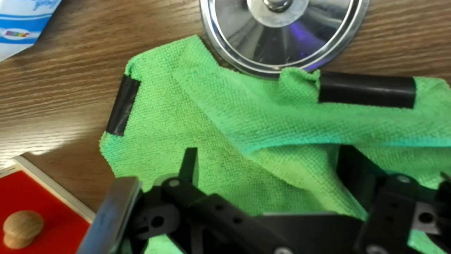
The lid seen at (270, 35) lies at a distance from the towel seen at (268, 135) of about 68 mm.
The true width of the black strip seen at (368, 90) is 18 mm.
